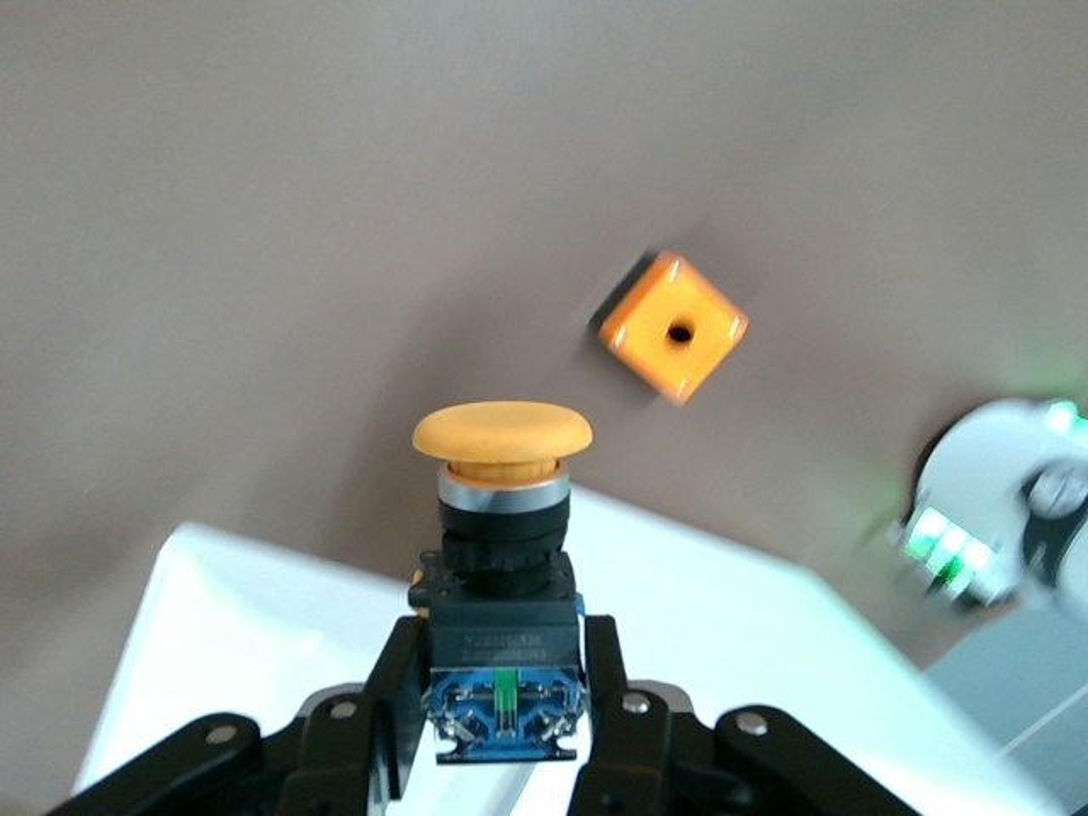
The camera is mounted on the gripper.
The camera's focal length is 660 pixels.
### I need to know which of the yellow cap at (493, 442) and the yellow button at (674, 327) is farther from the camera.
The yellow button

